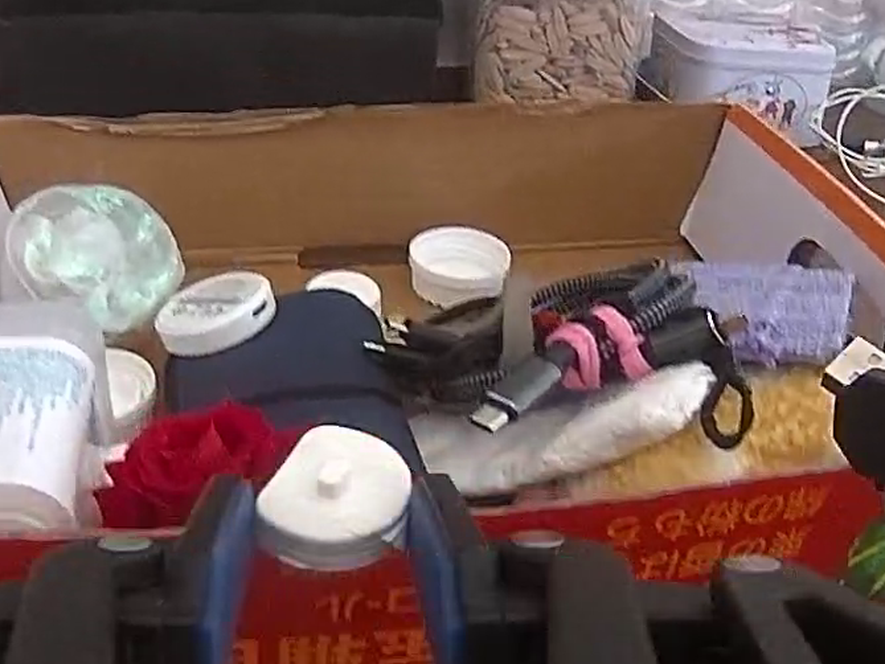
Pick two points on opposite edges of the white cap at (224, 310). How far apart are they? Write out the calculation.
Physical size ≈ 4.0 cm
Opposite edges: (159, 337), (272, 291)
Size in the image = √((272 - 159)² + (337 - 291)²) = 122 px
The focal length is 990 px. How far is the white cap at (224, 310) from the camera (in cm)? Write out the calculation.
Distance = focal length · physical size / size in the image = 990 · 4.0 / 122 = 32.5 cm
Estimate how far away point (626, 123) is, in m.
0.410
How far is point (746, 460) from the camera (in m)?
0.234
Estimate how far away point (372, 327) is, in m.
0.327
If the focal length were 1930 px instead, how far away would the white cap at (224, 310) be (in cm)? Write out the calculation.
Distance = focal length · physical size / size in the image = 1930 · 4.0 / 122 = 63.3 cm
